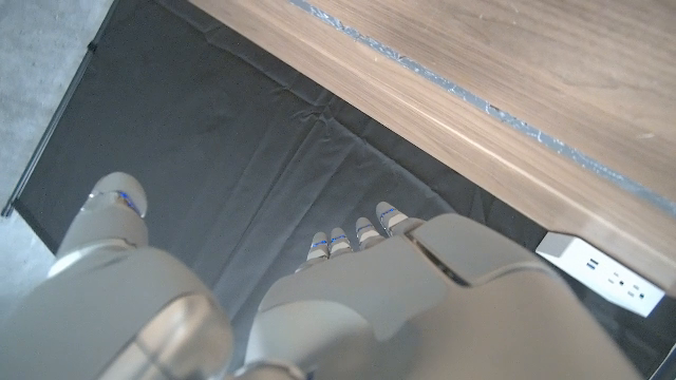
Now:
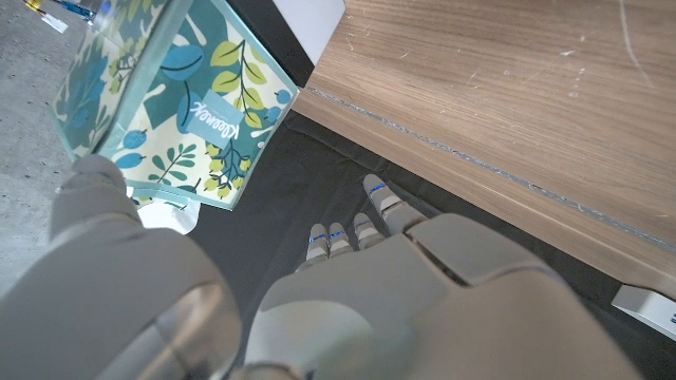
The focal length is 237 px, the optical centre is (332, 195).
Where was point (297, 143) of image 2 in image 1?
[220, 64]
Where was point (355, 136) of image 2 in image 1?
[290, 56]
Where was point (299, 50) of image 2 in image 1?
out of view
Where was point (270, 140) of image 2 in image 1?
[186, 58]
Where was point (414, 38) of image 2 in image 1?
out of view
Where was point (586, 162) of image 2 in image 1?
[583, 39]
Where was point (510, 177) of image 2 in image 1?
[465, 97]
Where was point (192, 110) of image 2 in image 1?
out of view
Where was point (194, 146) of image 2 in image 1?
out of view
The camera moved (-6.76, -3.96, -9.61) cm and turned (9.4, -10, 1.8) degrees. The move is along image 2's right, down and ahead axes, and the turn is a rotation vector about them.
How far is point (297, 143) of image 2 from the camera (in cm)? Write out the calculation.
Match in image 1: (220, 64)
Lens distortion: small, but non-square pixels can throw off triangulation
Depth ~ 82.6 cm
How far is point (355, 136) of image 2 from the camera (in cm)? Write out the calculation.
Match in image 1: (290, 56)
Lens distortion: small, but non-square pixels can throw off triangulation
Depth ~ 66.8 cm
